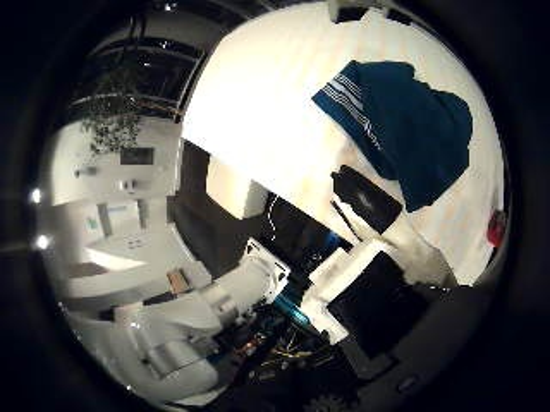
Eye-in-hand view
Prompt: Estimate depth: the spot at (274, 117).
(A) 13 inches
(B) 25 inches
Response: (A)

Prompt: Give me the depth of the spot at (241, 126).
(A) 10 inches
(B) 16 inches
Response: (B)

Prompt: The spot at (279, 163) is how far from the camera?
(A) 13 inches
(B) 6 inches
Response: (A)

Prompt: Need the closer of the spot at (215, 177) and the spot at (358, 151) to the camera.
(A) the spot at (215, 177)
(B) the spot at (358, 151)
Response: (B)

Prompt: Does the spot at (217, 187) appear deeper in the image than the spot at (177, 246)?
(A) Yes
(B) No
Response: (B)

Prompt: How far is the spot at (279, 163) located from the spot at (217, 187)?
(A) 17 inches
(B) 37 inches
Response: (B)

